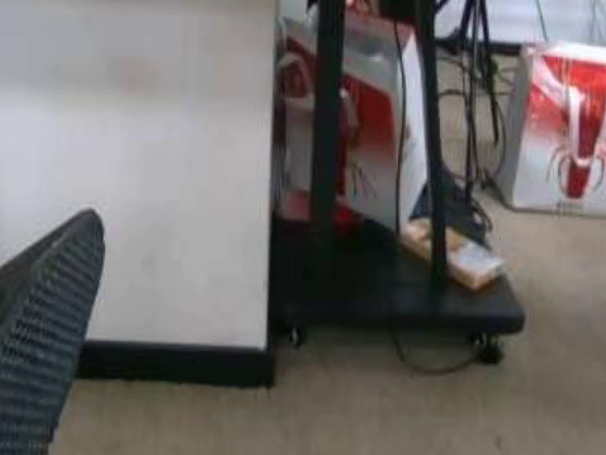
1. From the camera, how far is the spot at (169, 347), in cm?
93.7cm from the camera.
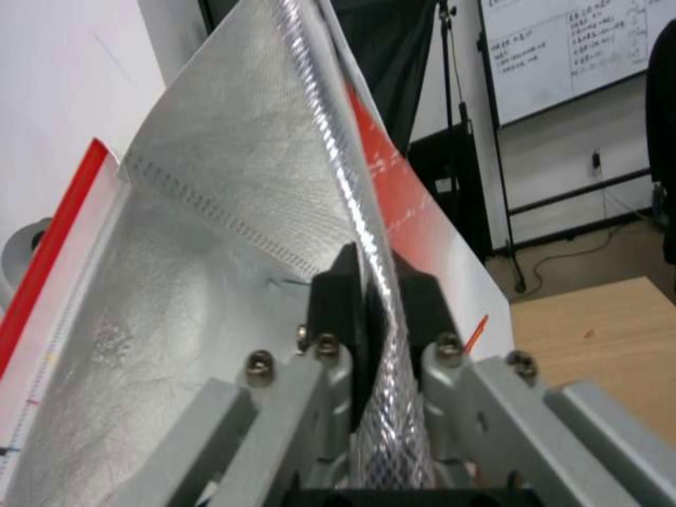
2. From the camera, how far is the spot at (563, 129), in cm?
234.9cm from the camera.
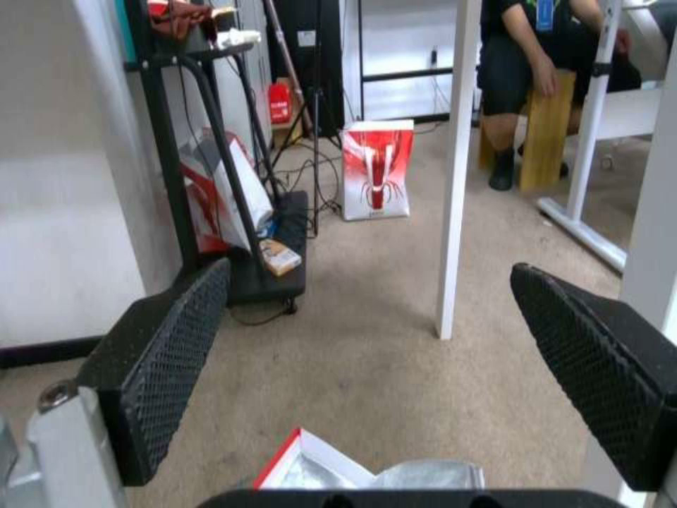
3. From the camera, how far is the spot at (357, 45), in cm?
260.5cm from the camera.
